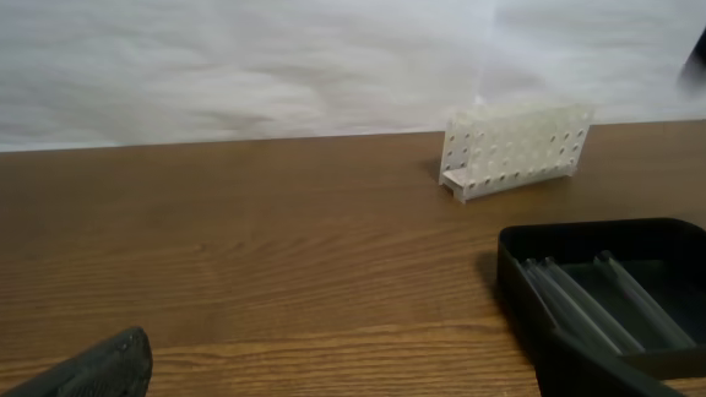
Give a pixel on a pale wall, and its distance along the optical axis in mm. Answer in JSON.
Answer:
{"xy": [202, 47], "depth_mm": 544}

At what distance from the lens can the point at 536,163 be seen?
470mm

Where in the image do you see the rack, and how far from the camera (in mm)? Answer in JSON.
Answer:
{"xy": [520, 150], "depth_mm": 453}

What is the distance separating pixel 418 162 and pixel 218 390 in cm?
38.8

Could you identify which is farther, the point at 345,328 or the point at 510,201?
the point at 510,201

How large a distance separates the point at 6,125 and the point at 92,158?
0.464 feet

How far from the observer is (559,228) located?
0.351 meters

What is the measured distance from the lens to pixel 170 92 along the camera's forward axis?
57.0 cm

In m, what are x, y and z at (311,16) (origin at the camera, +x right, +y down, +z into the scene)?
(-0.056, -0.247, 0.541)

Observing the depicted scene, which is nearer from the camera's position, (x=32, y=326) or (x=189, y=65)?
(x=32, y=326)

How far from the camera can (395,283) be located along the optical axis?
34.8 centimetres

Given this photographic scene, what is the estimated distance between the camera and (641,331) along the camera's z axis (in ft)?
1.004

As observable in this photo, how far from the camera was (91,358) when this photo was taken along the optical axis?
0.076 meters

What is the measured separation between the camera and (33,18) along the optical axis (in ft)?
1.648

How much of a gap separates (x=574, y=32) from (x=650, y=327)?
0.459 metres

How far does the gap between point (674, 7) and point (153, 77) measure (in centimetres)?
76.0

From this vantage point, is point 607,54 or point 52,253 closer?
point 52,253

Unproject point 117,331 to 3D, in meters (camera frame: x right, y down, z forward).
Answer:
(-0.184, 0.104, 0.300)

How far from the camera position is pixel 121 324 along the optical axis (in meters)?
0.306
